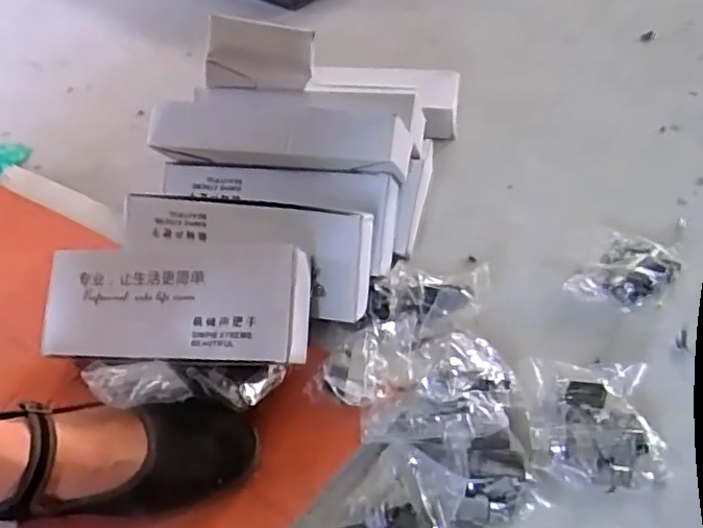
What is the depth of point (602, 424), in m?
0.468
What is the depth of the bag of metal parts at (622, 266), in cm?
57.5
